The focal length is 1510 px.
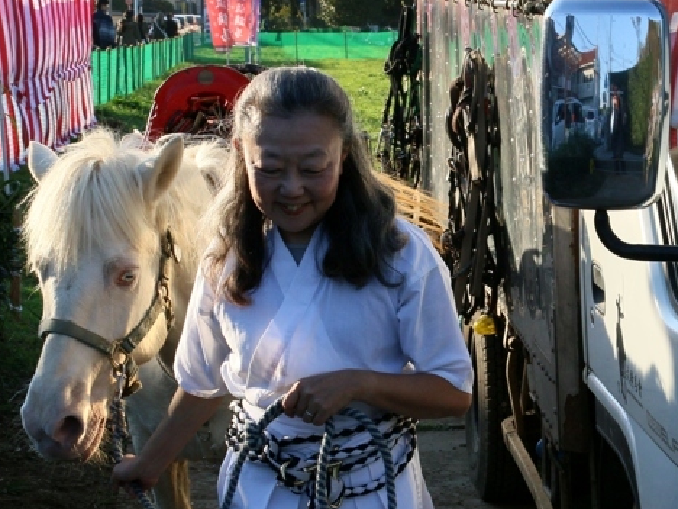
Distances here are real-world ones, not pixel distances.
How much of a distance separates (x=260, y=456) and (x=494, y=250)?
255 centimetres

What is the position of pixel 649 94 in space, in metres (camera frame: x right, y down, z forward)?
(0.50, -0.26, 2.41)

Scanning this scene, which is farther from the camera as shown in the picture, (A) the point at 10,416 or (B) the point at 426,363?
(A) the point at 10,416

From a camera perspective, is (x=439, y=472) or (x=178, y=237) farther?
(x=439, y=472)

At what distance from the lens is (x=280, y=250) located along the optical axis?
3.08 metres

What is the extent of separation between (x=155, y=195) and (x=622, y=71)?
1.90 m

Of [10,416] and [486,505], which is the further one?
[10,416]

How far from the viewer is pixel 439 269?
3.07 m

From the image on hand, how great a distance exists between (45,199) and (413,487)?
1.33 meters

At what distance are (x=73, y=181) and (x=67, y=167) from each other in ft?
0.33

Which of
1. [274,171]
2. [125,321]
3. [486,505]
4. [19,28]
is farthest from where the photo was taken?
[19,28]

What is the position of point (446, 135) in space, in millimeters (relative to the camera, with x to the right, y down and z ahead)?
(448, -492, 6287)

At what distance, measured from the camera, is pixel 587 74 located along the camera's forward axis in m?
2.39

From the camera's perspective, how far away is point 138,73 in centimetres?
3590

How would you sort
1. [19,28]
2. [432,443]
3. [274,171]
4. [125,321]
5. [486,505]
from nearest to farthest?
1. [274,171]
2. [125,321]
3. [486,505]
4. [432,443]
5. [19,28]

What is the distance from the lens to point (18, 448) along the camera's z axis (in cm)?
731

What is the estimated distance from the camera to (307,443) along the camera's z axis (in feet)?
9.94

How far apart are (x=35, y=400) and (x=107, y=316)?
33 centimetres

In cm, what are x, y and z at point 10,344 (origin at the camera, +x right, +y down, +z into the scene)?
(-199, 55, 937)

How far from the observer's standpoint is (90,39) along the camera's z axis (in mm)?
20397

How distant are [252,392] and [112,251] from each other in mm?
908

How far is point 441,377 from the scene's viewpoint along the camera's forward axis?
2972 mm

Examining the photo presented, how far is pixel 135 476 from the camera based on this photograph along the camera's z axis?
10.8 feet
